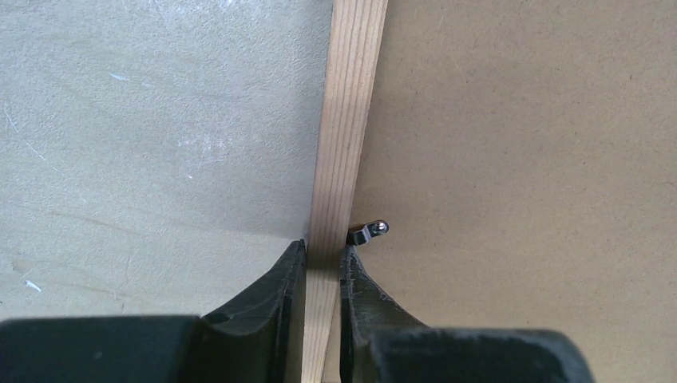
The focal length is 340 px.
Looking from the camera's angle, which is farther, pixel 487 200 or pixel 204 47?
pixel 487 200

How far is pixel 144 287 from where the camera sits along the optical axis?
170 millimetres

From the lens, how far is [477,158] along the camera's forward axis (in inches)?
5.35

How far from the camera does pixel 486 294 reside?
0.173 metres

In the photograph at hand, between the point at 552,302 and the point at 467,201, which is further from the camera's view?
the point at 552,302

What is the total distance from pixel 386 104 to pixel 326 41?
3.0 cm

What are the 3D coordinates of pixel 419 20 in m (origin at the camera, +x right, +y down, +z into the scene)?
(0.025, -0.057, 0.112)

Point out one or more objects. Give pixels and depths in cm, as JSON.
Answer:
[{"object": "small metal clip", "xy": [369, 231], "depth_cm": 14.8}, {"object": "wood rail", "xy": [345, 136], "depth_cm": 12.4}]

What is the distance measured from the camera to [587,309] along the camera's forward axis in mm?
180

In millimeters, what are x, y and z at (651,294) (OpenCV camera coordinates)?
(158, 51, 174)

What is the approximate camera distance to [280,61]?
0.117 meters

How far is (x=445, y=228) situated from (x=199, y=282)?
0.121 m

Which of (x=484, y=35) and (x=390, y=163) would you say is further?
(x=390, y=163)

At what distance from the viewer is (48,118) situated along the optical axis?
0.411ft

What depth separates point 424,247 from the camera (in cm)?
15.7

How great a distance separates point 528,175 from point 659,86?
54 millimetres

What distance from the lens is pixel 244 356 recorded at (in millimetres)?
44
